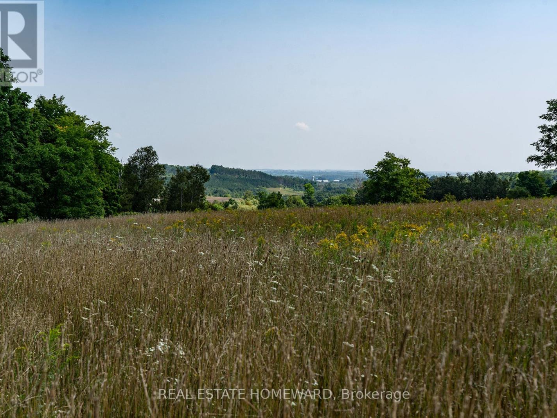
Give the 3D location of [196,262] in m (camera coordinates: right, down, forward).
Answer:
(-1.04, 0.68, 4.55)

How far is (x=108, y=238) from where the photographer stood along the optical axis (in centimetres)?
739

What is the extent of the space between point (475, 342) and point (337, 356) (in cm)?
96

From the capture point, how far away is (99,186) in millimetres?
30868

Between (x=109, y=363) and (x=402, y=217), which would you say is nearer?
(x=109, y=363)

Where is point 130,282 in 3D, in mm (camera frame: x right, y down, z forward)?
(-1649, 816, 4012)

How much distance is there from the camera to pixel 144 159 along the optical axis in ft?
185

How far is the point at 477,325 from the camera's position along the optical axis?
239cm

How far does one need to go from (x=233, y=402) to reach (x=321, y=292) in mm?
1363

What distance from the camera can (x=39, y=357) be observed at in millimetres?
2466

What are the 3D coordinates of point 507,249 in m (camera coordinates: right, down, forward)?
(2.85, 0.50, 4.41)

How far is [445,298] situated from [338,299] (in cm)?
91

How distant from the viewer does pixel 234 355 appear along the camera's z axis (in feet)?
7.42

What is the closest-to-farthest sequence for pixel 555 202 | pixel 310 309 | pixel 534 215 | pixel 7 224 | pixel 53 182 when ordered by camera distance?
pixel 310 309 < pixel 534 215 < pixel 555 202 < pixel 7 224 < pixel 53 182

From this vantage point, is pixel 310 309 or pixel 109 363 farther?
pixel 310 309

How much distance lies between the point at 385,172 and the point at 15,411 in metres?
43.2

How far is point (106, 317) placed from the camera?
2386mm

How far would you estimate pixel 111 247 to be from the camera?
5.97 m

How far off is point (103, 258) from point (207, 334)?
3175 millimetres

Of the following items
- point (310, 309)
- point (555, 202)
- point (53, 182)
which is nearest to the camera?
point (310, 309)

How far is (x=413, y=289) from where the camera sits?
2.94 metres

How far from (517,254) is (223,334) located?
361 centimetres
